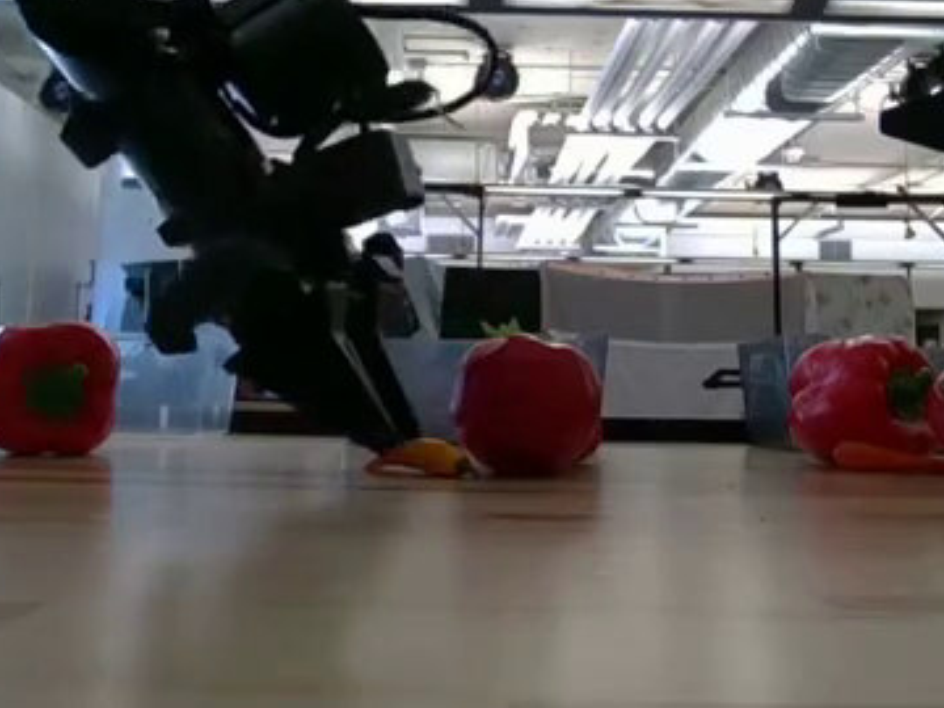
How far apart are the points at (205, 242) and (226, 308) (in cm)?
2.6
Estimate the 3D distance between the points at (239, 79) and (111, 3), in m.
0.06
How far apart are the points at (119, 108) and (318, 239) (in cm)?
11.2
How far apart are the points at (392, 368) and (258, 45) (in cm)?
16.6
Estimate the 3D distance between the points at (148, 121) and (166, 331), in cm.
12.4
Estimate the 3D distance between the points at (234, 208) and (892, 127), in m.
0.36
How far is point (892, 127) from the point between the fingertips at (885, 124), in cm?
0.8
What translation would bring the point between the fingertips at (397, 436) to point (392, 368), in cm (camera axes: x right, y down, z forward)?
-0.4, -3.0, 2.2
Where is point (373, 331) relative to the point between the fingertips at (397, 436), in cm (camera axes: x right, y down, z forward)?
-1.3, -4.8, 2.3
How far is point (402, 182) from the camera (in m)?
0.38
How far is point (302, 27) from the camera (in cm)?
40.6
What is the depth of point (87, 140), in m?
0.41
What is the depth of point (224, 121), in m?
0.40
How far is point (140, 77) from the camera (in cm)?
40.0
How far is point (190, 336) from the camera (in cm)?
32.0
